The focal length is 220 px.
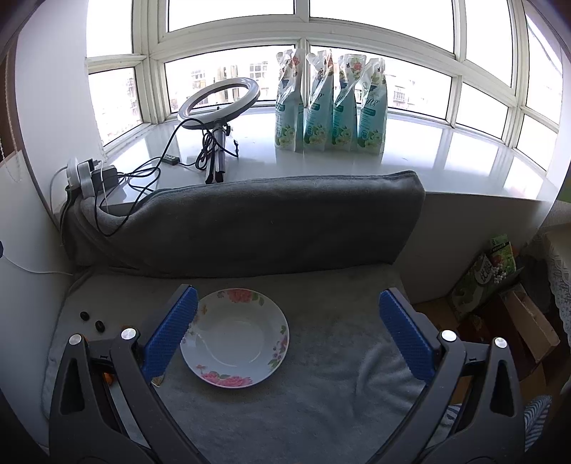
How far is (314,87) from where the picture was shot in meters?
0.41

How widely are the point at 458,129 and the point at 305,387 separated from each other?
1394 mm

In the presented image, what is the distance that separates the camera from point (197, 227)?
0.33 m

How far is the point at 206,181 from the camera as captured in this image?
335 millimetres

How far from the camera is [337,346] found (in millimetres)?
311

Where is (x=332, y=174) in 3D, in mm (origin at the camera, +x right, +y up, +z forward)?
(79, 88, 371)

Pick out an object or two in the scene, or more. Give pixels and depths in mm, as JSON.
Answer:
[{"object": "rolled grey cushion", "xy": [250, 221], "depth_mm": 340}, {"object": "floral white plate", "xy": [235, 338], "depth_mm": 319}]

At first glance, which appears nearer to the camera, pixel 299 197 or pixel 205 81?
pixel 299 197

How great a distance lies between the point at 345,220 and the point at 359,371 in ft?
0.81

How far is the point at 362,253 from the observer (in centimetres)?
40.6

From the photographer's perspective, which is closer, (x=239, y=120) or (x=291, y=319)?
(x=291, y=319)

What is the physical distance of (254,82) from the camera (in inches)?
20.63

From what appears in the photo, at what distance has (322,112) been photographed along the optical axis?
401 millimetres

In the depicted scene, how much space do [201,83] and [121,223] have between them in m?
0.87

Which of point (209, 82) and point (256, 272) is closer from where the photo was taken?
point (256, 272)

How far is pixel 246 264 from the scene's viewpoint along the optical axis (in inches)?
16.04

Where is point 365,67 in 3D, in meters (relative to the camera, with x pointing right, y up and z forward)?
(0.167, 0.334, 0.357)

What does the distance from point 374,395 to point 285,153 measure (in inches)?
18.63
